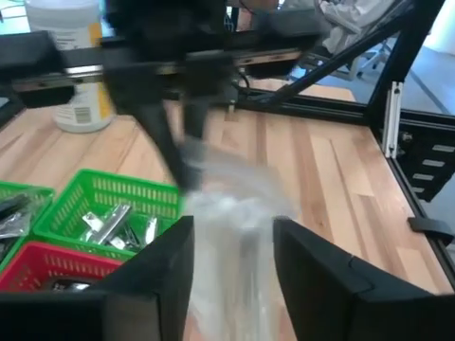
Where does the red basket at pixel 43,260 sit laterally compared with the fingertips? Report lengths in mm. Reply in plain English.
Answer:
Compared with the fingertips, the red basket at pixel 43,260 sits off to the side by 188 mm to the left.
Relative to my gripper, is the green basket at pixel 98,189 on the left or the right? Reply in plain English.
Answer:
To center on the green basket at pixel 98,189, the arm must translate left.
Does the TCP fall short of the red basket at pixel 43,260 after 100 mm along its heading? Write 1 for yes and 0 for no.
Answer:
1
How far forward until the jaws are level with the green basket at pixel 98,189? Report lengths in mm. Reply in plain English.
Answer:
Ignoring sideways offset, the green basket at pixel 98,189 is ahead of the fingertips along the tool axis by 288 mm.
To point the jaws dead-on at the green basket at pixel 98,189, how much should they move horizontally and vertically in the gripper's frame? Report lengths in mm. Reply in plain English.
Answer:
To line the gripper up with the green basket at pixel 98,189 in its own frame, it should move 165 mm to the left and 108 mm down.
